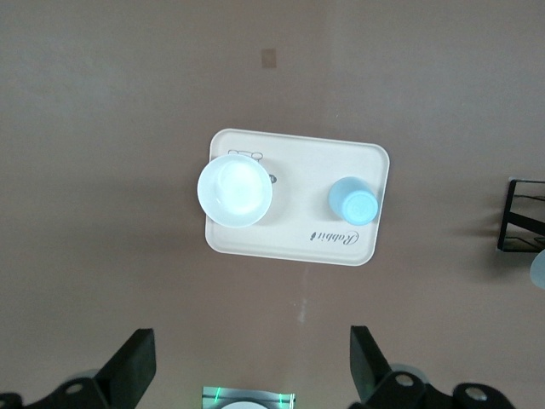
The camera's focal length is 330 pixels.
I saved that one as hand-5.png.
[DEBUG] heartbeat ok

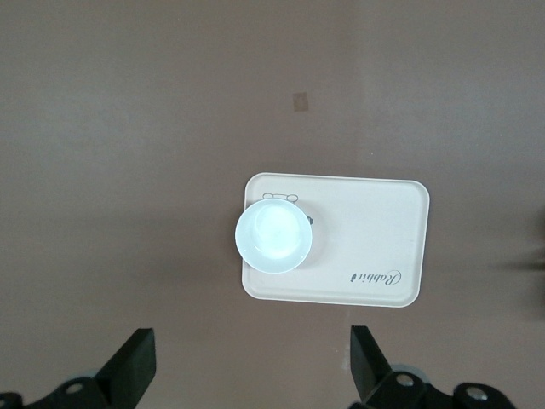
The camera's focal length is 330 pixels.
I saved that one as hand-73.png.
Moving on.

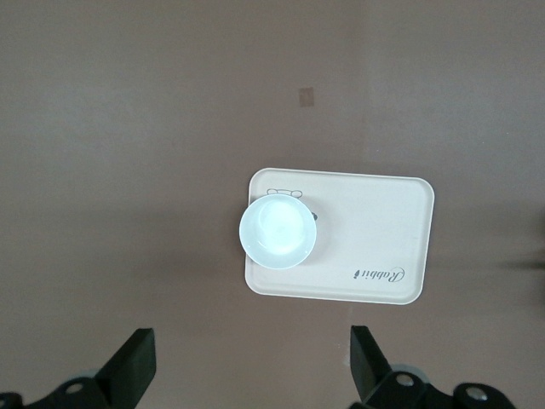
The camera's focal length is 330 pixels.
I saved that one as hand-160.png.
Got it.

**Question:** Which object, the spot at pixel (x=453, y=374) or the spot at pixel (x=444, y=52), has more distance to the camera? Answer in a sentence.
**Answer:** Comparing the spot at pixel (x=444, y=52) and the spot at pixel (x=453, y=374), the more distant object is the spot at pixel (x=453, y=374).

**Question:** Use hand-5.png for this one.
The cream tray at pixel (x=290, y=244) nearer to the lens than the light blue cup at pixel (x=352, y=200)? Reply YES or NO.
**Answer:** NO

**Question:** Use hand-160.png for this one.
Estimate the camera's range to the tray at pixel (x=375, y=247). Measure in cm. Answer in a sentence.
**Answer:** From where the picture was taken, the tray at pixel (x=375, y=247) is about 56.3 cm away.

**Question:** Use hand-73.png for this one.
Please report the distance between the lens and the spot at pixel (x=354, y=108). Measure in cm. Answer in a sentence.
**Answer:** The depth of the spot at pixel (x=354, y=108) is 53.4 cm.

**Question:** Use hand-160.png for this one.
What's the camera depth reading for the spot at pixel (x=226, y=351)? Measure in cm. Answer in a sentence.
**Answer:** The distance between the lens and the spot at pixel (x=226, y=351) is 60.2 cm.

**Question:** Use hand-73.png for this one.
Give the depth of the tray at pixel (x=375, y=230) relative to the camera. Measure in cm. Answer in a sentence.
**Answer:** The distance between the lens and the tray at pixel (x=375, y=230) is 55.9 cm.

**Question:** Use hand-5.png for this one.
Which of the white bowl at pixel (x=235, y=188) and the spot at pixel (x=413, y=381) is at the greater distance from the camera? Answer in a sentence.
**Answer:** Between the white bowl at pixel (x=235, y=188) and the spot at pixel (x=413, y=381), the more distant from the lens is the white bowl at pixel (x=235, y=188).

